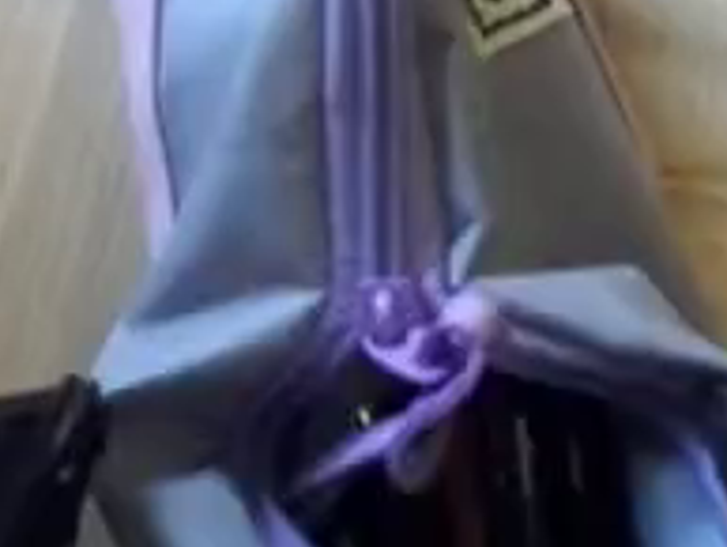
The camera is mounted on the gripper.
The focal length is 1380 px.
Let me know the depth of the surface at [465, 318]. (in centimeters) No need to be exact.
Depth: 20cm.

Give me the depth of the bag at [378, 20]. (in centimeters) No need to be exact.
About 20cm from the camera.

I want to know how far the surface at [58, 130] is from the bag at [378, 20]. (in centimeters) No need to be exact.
Looks like 10cm.

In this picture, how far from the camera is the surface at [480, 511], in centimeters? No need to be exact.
About 20cm from the camera.

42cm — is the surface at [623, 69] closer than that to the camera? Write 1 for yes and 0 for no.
1

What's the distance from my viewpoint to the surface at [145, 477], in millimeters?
About 199mm from the camera.

